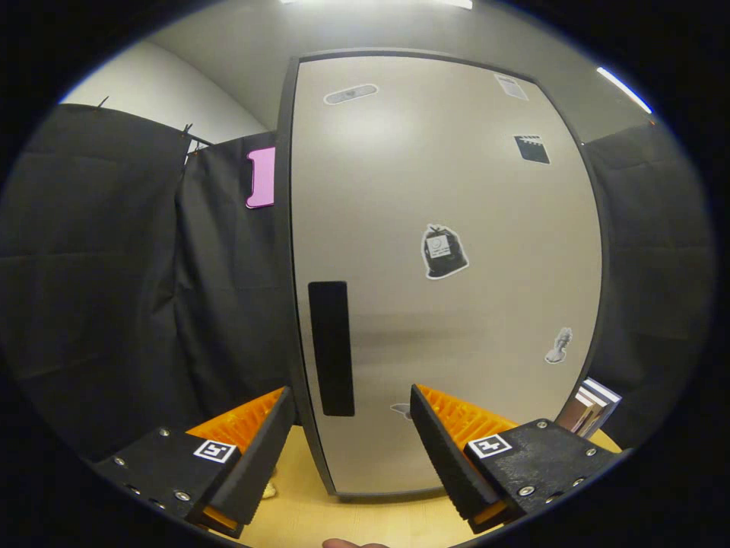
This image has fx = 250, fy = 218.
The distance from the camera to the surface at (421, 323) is 8.5 inches.
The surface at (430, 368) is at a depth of 8.6 inches.
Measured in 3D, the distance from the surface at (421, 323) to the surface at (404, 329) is 0.7 inches.
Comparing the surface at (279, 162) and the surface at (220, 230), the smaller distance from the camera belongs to the surface at (279, 162).
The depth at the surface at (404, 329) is 8.6 inches.
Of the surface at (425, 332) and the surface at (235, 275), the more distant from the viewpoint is the surface at (235, 275).
